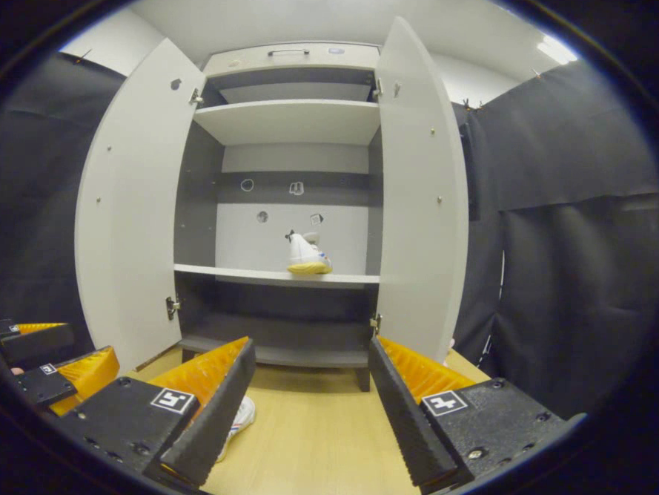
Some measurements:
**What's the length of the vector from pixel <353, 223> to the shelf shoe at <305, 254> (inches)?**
~13.9 in

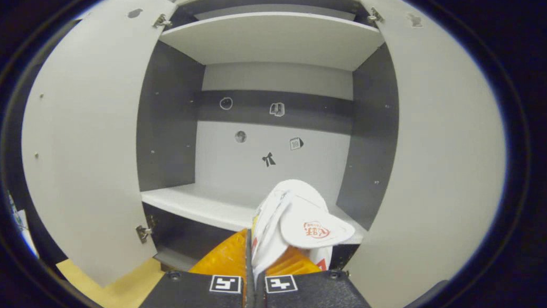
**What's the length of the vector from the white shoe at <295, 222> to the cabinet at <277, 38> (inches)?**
~16.5 in

